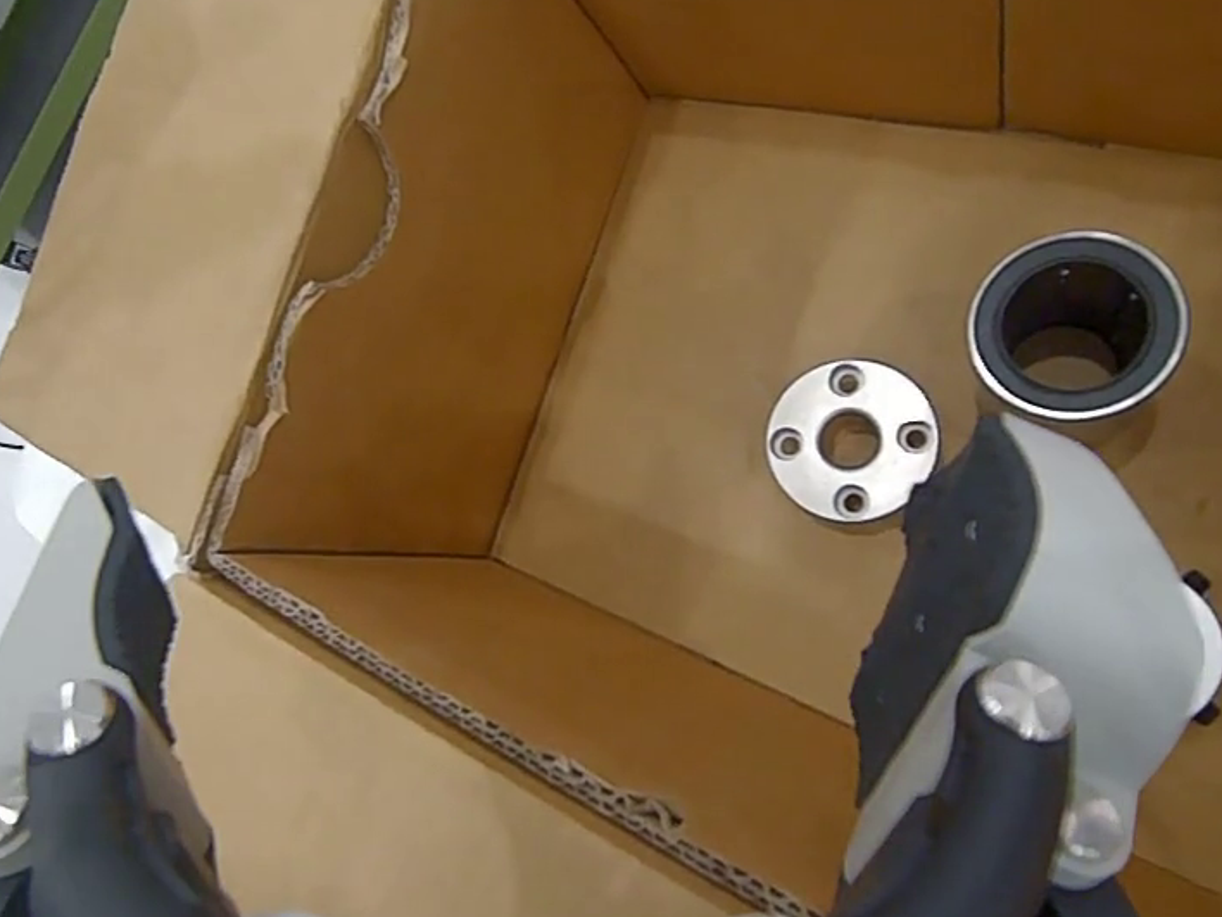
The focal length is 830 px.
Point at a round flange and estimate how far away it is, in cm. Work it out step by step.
Pixel: (850, 442)
Endpoints: (797, 504), (904, 375)
Span in pixels = sqrt((904 - 797)^2 + (504 - 375)^2) = 168 px
True span: about 5.7 cm
Depth = focal length * true span / span in pixels = 830 * 5.7 / 168 = 28.2 cm
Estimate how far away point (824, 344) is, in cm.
31.1
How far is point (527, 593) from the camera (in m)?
0.323
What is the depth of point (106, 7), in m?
1.475
